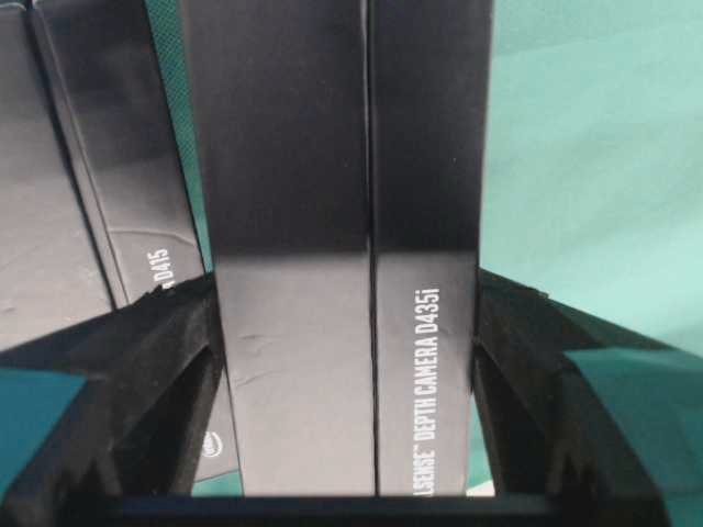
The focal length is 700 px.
Q: I need the actual distance from the black box seen at (330, 220) to the spot at pixel (104, 366), not the on-screen one. (in centimeters) Return JSON.
A: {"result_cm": 5.1}
Q: Judging from the image, how far is the spot at pixel (255, 225) from the spot at pixel (491, 177), in centimeters? Return JSON.
A: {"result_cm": 18.6}
Q: Camera-wise, the spot at pixel (430, 175) or the spot at pixel (607, 19), which is closer? Return JSON.
A: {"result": "spot at pixel (430, 175)"}
